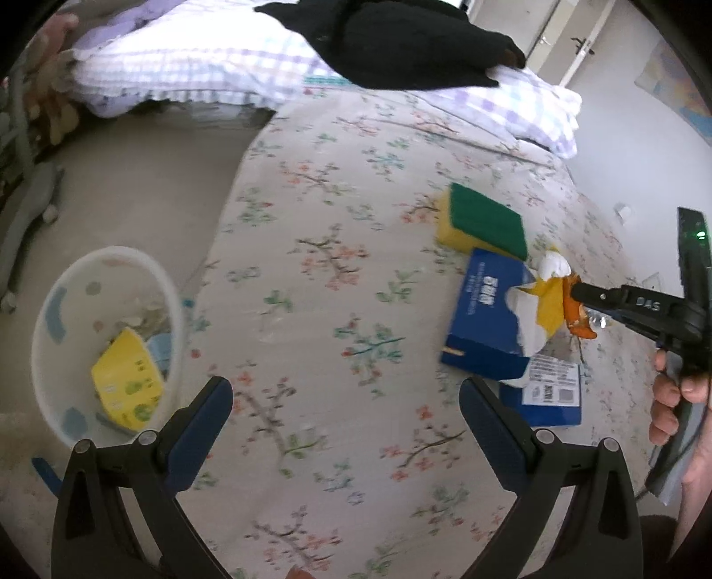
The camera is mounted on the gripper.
The spot at 211,474 or the spot at 492,92, farther from camera?
the spot at 492,92
Find the depth of the spot at 451,308. Round it. Spell it out.
eight inches
What's the camera-distance offset of the spot at 534,263 beyond the spot at 454,487? Round it. Spell it out.
four inches
So which is further, the spot at 455,386 or the spot at 478,399?
the spot at 455,386
